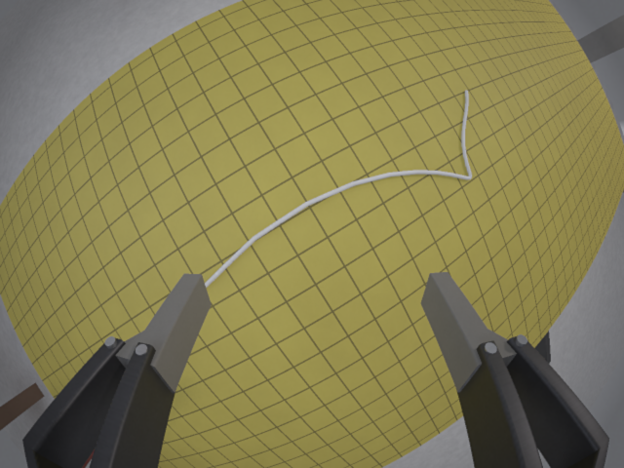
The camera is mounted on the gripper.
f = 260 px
Pixel (x=371, y=98) sits 21.1 cm from the camera.
Of pixel (x=308, y=150) and pixel (x=176, y=8), the lower depth value goes to pixel (x=308, y=150).
The z-distance from the camera to pixel (x=204, y=248) is 20.0 cm.
The distance between the lens and pixel (x=579, y=338) is 129.4 cm.
The 3D distance between pixel (x=204, y=248) and pixel (x=176, y=8) comes to 161.6 cm.
